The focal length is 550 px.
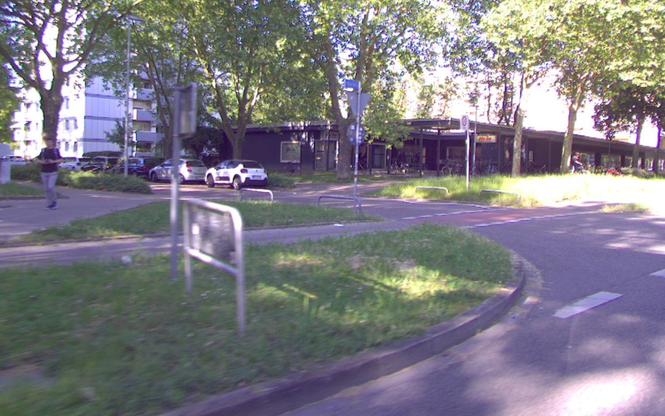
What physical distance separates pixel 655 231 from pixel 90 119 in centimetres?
6849

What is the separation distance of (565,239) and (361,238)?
4.12m

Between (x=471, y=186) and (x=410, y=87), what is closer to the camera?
(x=471, y=186)

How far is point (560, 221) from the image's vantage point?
1378 cm

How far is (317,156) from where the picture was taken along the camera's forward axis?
1687 inches

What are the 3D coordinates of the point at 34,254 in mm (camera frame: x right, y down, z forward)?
(-3750, 557, 6848)

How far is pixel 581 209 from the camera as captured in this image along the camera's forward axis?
676 inches

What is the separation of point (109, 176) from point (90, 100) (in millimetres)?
51598

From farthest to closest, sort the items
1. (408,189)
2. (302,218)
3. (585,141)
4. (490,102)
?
(585,141) > (490,102) > (408,189) > (302,218)

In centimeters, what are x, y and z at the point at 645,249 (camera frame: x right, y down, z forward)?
(530, 66, 956)

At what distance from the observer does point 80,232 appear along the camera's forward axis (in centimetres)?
926

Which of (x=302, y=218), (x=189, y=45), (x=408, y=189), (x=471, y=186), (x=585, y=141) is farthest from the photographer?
(x=585, y=141)

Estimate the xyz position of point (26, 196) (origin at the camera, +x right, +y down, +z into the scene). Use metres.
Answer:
(-9.24, -0.34, 16.27)

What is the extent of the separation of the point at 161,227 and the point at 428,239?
4.94 meters

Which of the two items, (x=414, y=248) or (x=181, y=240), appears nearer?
(x=414, y=248)

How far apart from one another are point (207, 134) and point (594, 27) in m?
31.7

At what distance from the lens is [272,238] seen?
987 cm

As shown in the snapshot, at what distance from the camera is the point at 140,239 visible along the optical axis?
7.18 metres

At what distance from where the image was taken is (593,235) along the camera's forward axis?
11366 mm

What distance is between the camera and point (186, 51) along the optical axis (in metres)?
39.9

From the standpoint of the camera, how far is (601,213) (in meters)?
15.6

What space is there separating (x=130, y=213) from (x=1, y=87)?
160 feet

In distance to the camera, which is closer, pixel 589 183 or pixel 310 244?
pixel 310 244
